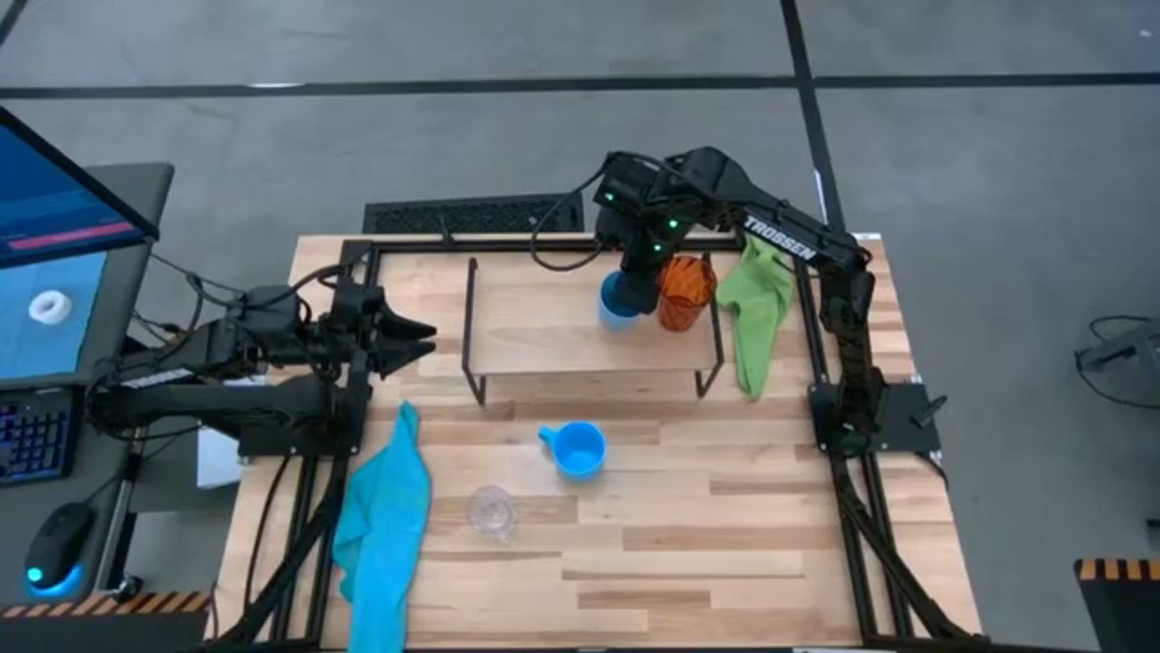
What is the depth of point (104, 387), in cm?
73.7
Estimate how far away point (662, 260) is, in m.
0.795
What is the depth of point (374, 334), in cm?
76.6
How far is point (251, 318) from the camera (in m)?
0.649
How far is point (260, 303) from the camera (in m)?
0.656
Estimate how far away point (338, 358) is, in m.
0.738
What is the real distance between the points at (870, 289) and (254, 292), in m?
0.743
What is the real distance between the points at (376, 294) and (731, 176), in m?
0.491
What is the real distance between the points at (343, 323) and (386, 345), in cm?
5.8
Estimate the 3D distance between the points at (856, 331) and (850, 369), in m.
0.133
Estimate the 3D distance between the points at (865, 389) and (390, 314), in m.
0.704
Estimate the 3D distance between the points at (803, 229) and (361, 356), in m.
0.536
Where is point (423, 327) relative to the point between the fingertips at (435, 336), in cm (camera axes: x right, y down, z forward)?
-1.9, -1.2, 0.8
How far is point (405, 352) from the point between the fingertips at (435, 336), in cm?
4.8
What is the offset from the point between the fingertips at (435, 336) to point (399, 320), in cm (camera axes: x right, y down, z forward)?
-5.0, -2.2, 0.3
